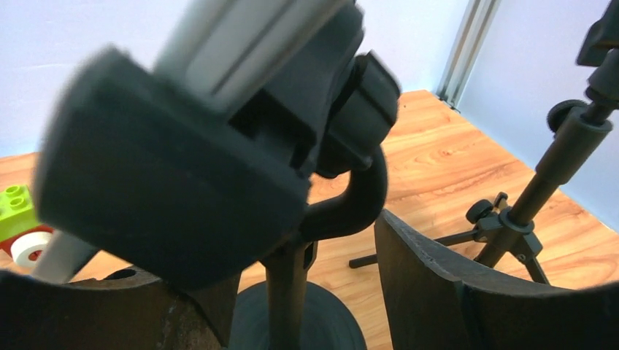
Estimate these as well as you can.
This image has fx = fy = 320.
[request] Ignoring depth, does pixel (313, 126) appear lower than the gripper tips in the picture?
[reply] No.
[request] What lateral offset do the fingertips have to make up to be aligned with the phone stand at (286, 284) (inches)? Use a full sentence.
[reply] The lateral shift required before the jaws line up with the phone stand at (286, 284) is 0.4 in to the left.
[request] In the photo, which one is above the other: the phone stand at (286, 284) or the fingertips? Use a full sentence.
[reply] The fingertips appear above the phone stand at (286, 284) in the photo.
